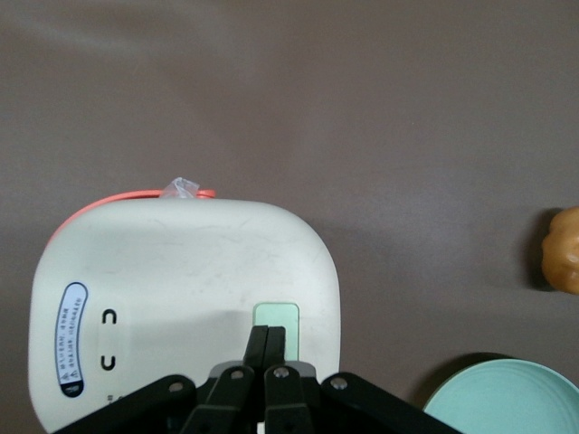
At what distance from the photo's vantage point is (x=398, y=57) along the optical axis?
1.287 ft

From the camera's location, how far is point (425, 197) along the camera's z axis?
0.385m

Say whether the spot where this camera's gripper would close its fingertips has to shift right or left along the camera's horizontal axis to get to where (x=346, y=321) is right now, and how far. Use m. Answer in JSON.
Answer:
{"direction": "right", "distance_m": 0.067}

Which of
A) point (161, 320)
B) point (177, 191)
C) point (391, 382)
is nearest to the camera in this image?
point (161, 320)

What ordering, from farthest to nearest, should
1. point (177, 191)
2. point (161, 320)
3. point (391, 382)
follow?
1. point (391, 382)
2. point (177, 191)
3. point (161, 320)

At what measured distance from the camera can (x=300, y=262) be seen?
8.06 inches

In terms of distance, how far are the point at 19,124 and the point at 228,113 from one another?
0.766 feet

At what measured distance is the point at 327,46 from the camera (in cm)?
39.2

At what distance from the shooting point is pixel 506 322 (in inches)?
14.94

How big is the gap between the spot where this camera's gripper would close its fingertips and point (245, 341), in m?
0.047

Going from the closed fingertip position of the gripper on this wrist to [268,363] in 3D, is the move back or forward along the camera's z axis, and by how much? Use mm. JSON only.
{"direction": "back", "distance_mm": 32}

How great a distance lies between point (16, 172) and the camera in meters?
0.383

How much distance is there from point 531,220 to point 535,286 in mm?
73

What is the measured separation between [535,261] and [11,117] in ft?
1.984

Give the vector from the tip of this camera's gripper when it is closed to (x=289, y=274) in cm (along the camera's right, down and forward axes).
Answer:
(0.8, -2.1, 4.7)

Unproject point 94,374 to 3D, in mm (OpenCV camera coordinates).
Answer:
(-112, 88, 193)

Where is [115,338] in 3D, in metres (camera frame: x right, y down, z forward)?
(-0.100, 0.068, 0.195)

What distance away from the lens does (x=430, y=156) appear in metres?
0.388

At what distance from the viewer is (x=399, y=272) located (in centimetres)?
38.1

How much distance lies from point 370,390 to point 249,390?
0.036 meters

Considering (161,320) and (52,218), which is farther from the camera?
(52,218)

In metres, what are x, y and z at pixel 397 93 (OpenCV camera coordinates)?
(0.117, -0.140, 0.391)

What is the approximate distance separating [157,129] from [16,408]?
13.24 inches

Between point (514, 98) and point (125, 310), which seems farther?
point (514, 98)

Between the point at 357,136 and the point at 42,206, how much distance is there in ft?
1.171

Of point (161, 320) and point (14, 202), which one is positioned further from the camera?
point (14, 202)

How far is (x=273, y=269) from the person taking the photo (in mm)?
201
